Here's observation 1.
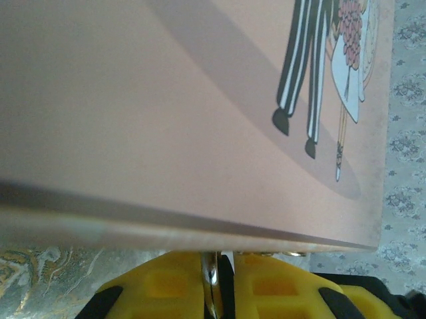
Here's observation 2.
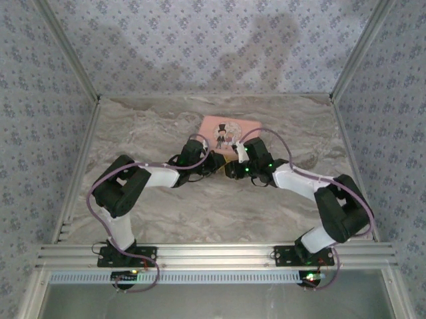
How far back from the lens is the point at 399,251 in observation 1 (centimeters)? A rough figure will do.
I'd estimate 54 cm.
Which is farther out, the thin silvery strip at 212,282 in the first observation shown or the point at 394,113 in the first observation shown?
The point at 394,113 in the first observation shown sits farther back.
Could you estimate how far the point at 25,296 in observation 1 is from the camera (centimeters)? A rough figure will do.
Looks like 10 cm.
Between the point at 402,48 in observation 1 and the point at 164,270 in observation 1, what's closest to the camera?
The point at 164,270 in observation 1.
